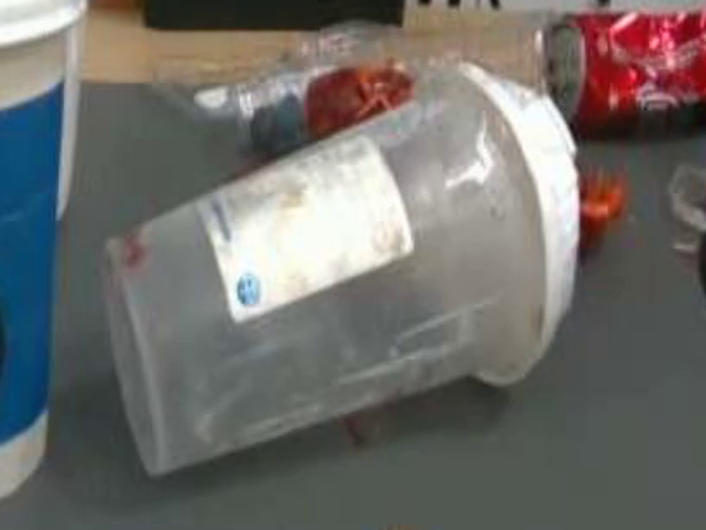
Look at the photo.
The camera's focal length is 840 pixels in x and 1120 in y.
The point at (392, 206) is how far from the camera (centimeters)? 25.7 cm
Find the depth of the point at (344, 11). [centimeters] 71.0 cm
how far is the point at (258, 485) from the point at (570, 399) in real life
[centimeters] 12.1 cm
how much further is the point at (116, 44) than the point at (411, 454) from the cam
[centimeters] 35.6 cm
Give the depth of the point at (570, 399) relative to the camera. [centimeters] 31.6 cm
